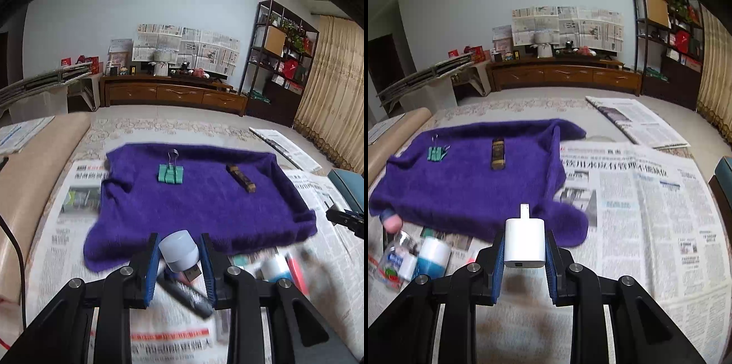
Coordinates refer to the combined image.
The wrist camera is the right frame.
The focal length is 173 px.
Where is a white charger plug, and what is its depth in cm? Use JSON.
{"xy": [525, 244], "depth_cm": 10.0}
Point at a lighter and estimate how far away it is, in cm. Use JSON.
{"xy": [498, 154], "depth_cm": 28.1}
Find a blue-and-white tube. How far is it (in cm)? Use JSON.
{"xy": [431, 259], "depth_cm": 15.6}
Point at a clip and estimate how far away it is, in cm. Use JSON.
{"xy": [436, 153], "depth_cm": 31.5}
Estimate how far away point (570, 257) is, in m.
0.084
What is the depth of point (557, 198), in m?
0.227
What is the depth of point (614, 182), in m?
0.229
